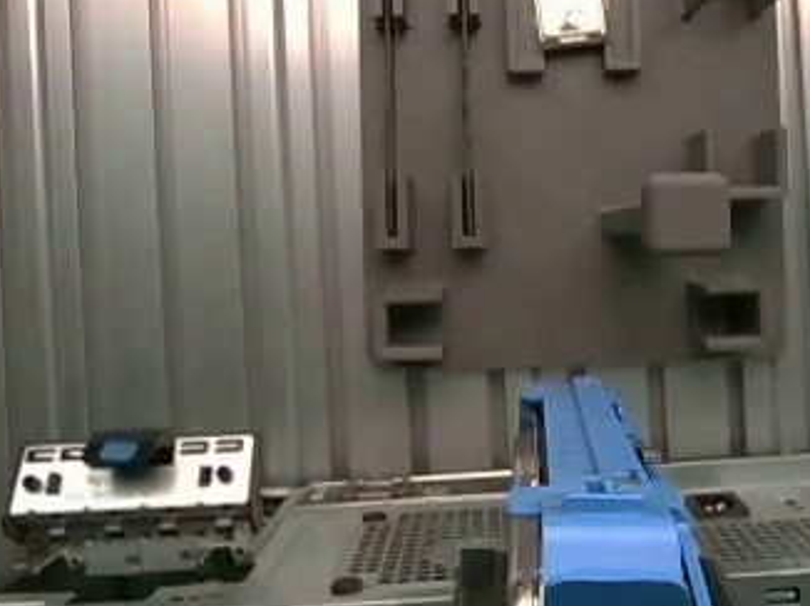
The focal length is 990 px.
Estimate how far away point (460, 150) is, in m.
0.483
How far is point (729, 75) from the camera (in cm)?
49.0
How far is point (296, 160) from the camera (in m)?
0.492
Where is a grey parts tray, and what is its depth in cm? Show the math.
Position in the image: (575, 145)
Edges: (363, 152), (783, 141)
Size in the image = √((783 − 363)² + (152 − 141)²) = 420 px
True size ≈ 20.1 cm
Depth = focal length × true size ÷ size in the image = 990 × 20.1 ÷ 420 = 47.4 cm
